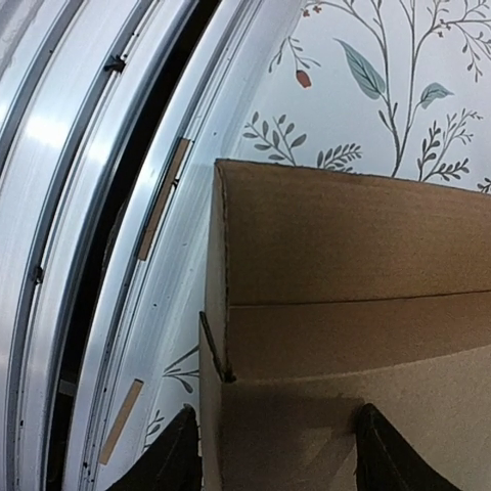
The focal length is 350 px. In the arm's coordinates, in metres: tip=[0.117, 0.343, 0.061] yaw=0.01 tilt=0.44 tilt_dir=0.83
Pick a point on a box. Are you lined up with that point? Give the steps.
Box: pixel (436, 304)
Where the gripper would land: (276, 423)
Gap right in the image ≈ 0.089 m
Gap up in the image ≈ 0.016 m
Image right, in the arm's axes = (cos(yaw), sin(yaw)) = (cos(0.01), sin(0.01)) = (1.000, 0.010)
Image up, in the arm's axes = (-sin(yaw), cos(yaw)) = (-0.010, 1.000)
Move = gap right · image right + gap up · image up = 0.089 · (1.000, 0.010) + 0.016 · (-0.010, 1.000) = (0.089, 0.017) m
New position = tip + move = (0.117, 0.343) + (0.089, 0.017) = (0.206, 0.360) m
Length of the move = √(0.089² + 0.017²) = 0.091 m
Lined up (within 0.02 m)? 0.091 ≥ 0.02, so no
